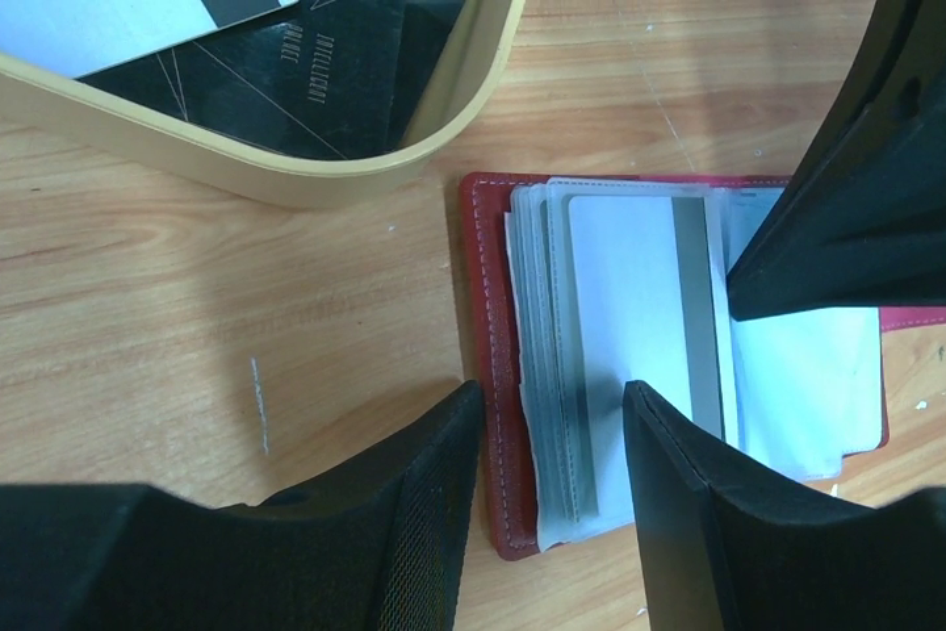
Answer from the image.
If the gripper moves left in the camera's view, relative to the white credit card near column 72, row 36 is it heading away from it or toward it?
toward it
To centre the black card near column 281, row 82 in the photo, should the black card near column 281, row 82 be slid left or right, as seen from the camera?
right
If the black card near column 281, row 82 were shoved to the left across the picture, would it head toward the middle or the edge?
the edge
